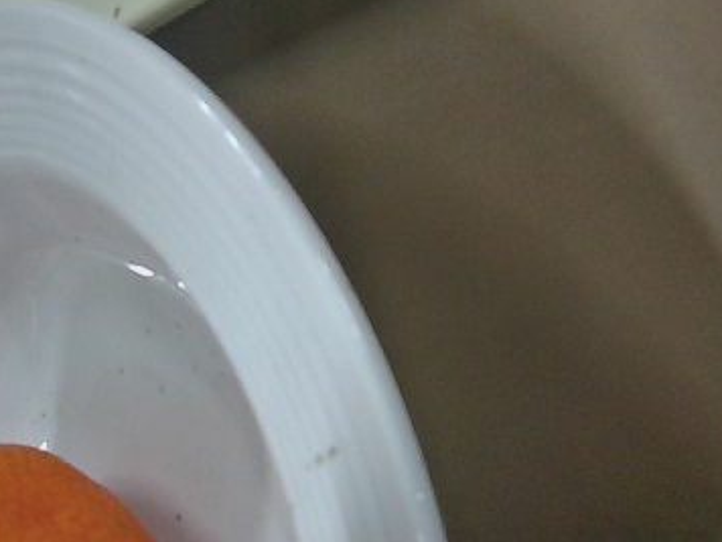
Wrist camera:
Say which is nearer to the lens: point (353, 325) or point (718, 370). Answer in a sentence.
Measured from the camera, the closer of point (353, 325) and point (718, 370) is point (353, 325).
Say which is nearer to the lens: point (370, 163) or point (355, 392). Answer in a sentence.
Measured from the camera, the closer of point (370, 163) and point (355, 392) is point (355, 392).
Say which is nearer to the lens: point (248, 299) or point (463, 301). Answer in a sentence.
Measured from the camera, the closer of point (248, 299) and point (463, 301) is point (248, 299).
In this picture, how far from the camera is point (236, 435)? Answer in a sentence.
The camera sees point (236, 435) at a depth of 177 mm.
need distance point (370, 163) to point (718, 370)
Answer in a sentence.
Measured point to point, point (370, 163) and point (718, 370) are 65 mm apart.
Taking depth into account, what's the distance between point (353, 325) and point (236, 435)? Answer in a sentence.
In the real scene, point (353, 325) and point (236, 435) are separated by 65 mm, point to point.
